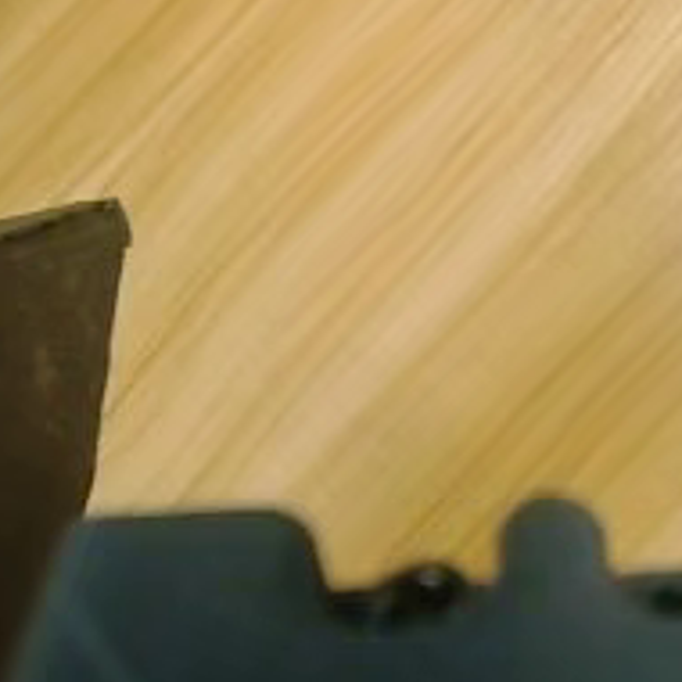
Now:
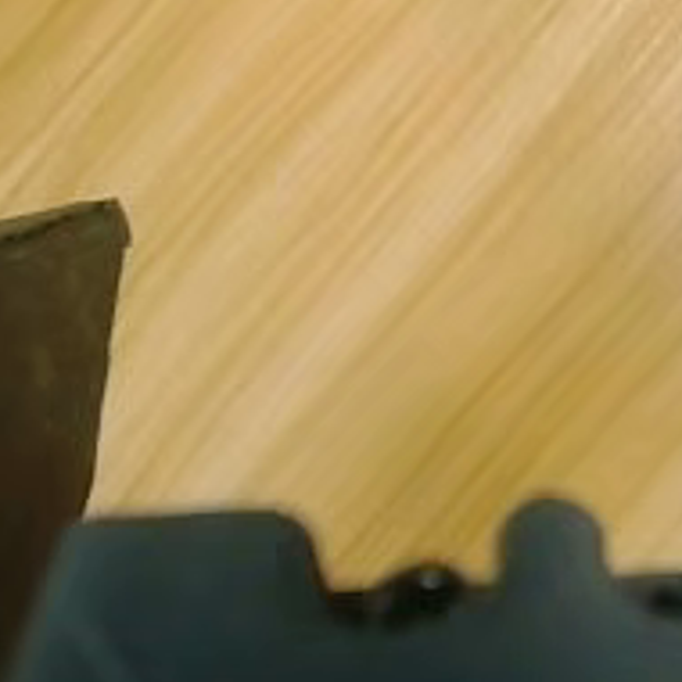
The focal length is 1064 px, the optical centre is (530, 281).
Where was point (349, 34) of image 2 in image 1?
[427, 50]
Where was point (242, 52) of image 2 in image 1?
[326, 63]
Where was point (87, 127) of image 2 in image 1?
[178, 127]
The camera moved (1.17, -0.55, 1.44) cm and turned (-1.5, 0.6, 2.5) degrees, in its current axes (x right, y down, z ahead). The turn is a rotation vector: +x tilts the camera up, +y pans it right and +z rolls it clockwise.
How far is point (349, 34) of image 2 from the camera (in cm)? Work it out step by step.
In image 1: (427, 50)
Lens distortion: small
With the camera's turn undone = (427, 50) rotated by (1.5, -0.6, -2.5) degrees = (404, 25)
Shift in x = 404 - 349 = 55 px
Pixels from centre = 404 - 530 = -126 px
Depth = (focal length · move right - pixels from centre · move ahead) / shift = (1064 · 1.17 - (-126) · 1.44) / 55 = (1244.88 - (-181.44)) / 55 = 1426.32 / 55 = 25.9 cm
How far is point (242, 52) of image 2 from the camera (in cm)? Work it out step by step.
In image 1: (326, 63)
Lens distortion: small
With the camera's turn undone = (326, 63) rotated by (1.5, -0.6, -2.5) degrees = (303, 43)
Shift in x = 303 - 242 = 61 px
Pixels from centre = 303 - 530 = -227 px
Depth = (focal length · move right - pixels from centre · move ahead) / shift = (1064 · 1.17 - (-227) · 1.44) / 61 = (1244.88 - (-326.88)) / 61 = 1571.76 / 61 = 25.8 cm
